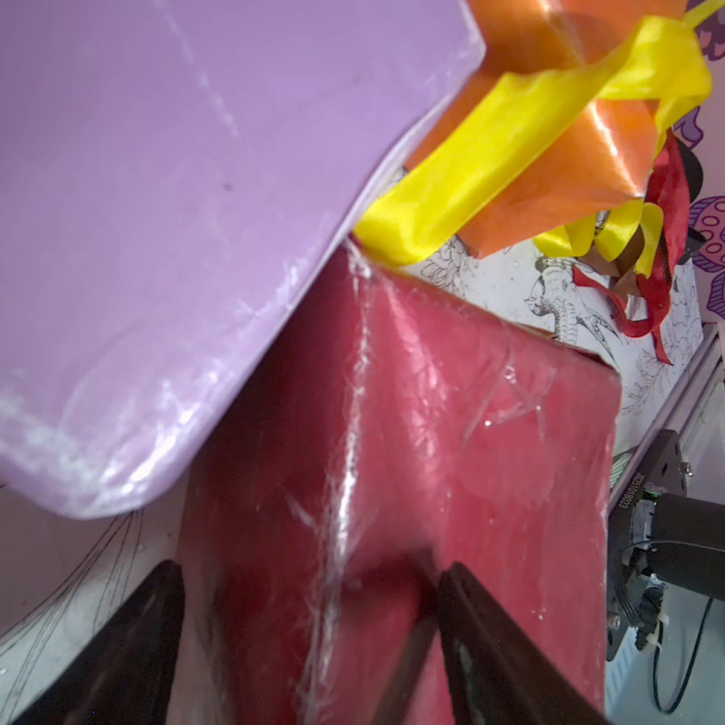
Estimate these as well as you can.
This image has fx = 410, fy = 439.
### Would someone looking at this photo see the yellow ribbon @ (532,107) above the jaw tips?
yes

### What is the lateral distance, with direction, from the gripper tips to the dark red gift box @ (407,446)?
1.9 centimeters to the right

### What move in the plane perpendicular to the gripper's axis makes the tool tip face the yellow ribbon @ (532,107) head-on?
5.3 centimeters to the right, 9.4 centimeters up

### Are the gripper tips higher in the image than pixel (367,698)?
yes

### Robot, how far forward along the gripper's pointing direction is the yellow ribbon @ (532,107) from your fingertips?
5.0 centimeters

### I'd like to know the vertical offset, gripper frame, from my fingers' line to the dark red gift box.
3.4 centimeters up

